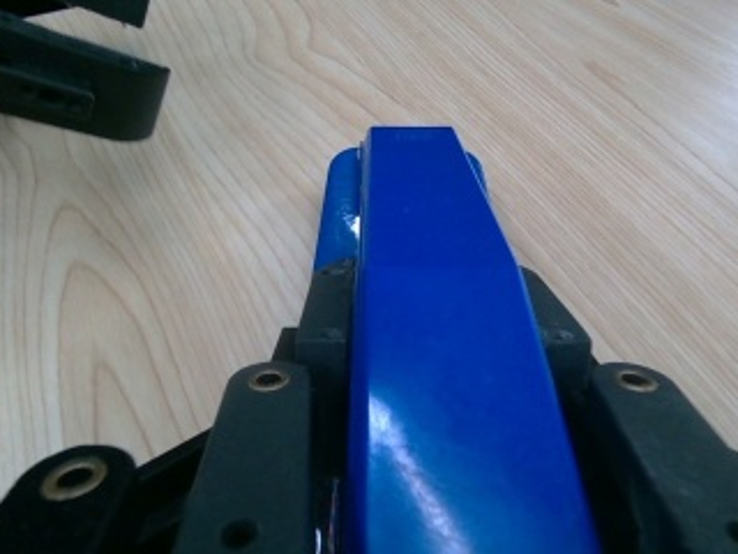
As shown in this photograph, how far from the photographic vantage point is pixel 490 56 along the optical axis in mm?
228

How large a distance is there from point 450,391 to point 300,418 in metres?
0.020

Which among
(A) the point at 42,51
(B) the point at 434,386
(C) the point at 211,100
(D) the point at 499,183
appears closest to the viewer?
(B) the point at 434,386

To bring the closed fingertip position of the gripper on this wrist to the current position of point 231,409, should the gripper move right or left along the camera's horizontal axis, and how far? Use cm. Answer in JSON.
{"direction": "left", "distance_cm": 3.0}

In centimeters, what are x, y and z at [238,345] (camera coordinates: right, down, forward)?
(-3.6, 1.9, 14.1)

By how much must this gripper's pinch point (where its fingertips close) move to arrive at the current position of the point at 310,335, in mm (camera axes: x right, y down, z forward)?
(-21, 3, -33)

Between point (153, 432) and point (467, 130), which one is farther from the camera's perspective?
point (467, 130)

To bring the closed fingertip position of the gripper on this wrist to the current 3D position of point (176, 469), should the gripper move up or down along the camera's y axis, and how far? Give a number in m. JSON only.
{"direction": "down", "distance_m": 0.020}

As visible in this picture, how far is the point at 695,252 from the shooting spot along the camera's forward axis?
159 millimetres

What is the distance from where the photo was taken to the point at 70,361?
13.9 centimetres

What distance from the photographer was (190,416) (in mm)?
129

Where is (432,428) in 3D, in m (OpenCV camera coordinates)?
(0.008, 0.019, 0.062)

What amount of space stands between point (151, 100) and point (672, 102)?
0.201 m

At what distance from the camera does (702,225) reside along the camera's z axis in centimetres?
16.6

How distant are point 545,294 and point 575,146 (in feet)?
0.401

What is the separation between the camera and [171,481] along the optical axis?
67 mm

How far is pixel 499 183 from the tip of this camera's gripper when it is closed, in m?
0.085

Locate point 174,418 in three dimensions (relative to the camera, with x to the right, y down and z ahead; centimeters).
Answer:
(-5.0, 3.6, 12.9)

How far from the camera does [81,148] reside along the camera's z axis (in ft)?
0.629

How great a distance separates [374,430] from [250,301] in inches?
3.74

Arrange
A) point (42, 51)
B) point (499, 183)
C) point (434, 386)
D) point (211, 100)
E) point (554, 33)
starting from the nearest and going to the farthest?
point (434, 386) → point (42, 51) → point (499, 183) → point (211, 100) → point (554, 33)

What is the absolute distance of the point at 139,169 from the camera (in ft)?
0.606

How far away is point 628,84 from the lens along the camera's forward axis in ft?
0.706

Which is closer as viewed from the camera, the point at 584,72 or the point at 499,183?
the point at 499,183

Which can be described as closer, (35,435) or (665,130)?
(35,435)

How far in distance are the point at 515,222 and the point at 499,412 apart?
4.48 inches

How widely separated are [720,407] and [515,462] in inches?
4.04
